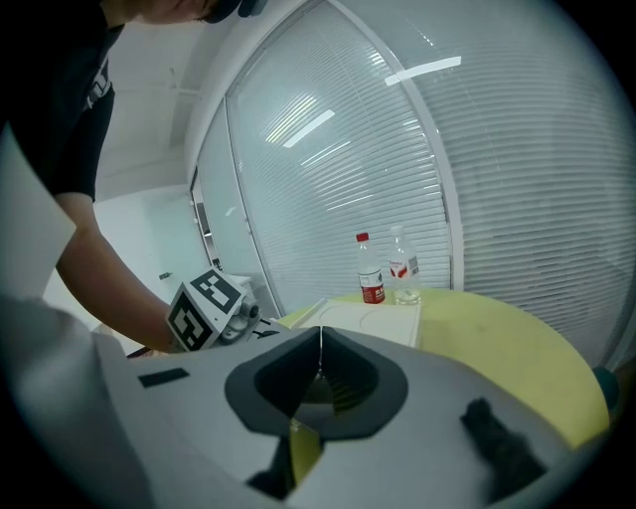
| estimated 3D distance, the spot at (204,296) to the marker cube located at (207,307) | 1.3 centimeters. |
| the spot at (230,217) compared to the marker cube located at (207,307), nearer | The marker cube located at (207,307). |
| line length the spot at (278,228) to the spot at (250,192) | 34.6 centimeters. |
| sensor-to-spot at (282,284) distance | 100.5 centimeters. |
| Euclidean the spot at (282,284)–the spot at (278,250) | 25.6 centimeters. |
| the spot at (278,228) range from camera | 84.9 centimeters. |
| the spot at (278,250) minus the spot at (298,125) depth | 34.4 centimeters. |
| the spot at (204,296) z distance from camera | 12.8 centimeters. |
